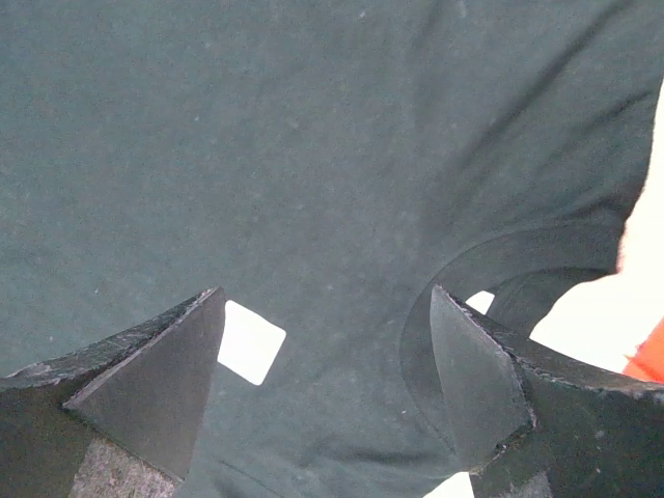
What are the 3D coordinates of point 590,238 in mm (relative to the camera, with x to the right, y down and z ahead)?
(153, -5, 247)

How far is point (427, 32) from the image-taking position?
0.245m

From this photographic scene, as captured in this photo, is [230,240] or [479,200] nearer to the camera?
[479,200]

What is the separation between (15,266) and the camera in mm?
341

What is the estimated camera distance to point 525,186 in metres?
0.249

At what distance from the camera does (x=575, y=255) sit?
25.0cm

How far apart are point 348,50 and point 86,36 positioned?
19.3 cm

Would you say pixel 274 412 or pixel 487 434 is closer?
pixel 487 434

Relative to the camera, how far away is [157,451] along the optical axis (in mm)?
95

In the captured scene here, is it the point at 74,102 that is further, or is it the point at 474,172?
the point at 74,102

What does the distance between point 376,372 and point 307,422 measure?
7.0 centimetres

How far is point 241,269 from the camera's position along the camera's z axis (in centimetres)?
29.8

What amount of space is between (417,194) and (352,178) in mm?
44

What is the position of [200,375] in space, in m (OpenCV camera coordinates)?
(-0.042, 0.038, 0.122)

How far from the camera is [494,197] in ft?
0.833

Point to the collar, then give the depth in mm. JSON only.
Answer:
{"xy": [472, 265], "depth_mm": 264}

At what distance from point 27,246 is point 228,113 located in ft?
0.694

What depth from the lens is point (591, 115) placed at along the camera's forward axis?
23.5 centimetres
